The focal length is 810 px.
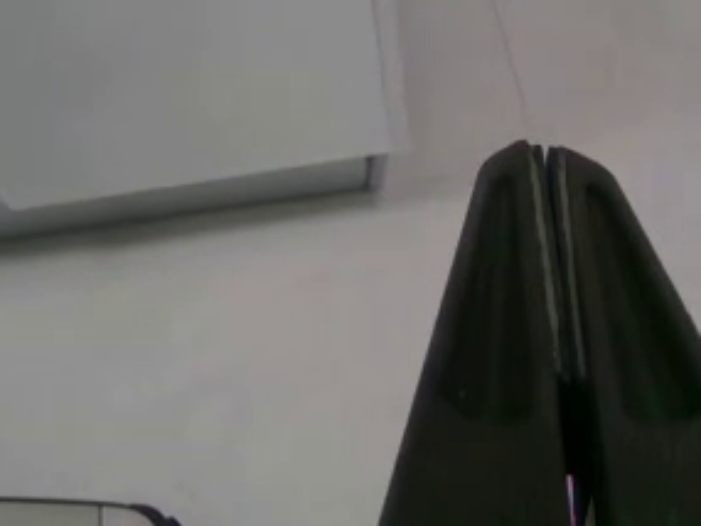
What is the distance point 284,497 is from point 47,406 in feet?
0.850

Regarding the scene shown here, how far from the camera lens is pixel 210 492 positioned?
30.20 inches

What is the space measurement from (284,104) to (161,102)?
0.358 feet

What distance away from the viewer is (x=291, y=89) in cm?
74.6

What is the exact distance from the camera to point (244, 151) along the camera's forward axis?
81.3 cm

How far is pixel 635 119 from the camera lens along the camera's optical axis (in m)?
0.941

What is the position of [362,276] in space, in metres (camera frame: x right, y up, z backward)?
(0.016, -0.013, -0.870)

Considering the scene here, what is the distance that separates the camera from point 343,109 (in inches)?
30.30

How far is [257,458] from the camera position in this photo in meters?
0.778

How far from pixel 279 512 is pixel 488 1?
0.736 m

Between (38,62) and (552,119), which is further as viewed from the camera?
(552,119)

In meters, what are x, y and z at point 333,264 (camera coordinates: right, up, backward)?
(-0.016, 0.000, -0.886)

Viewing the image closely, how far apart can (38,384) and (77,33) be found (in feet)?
1.190

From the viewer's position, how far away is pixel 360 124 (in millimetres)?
789

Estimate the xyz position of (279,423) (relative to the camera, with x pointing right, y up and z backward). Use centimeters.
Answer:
(-6.3, -15.1, -79.3)

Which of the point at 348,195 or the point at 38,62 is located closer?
the point at 38,62

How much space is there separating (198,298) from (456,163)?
0.326 m

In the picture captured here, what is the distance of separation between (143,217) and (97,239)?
0.178ft

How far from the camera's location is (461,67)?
3.382ft

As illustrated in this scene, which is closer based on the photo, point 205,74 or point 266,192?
point 205,74

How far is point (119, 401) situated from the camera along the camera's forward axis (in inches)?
32.88
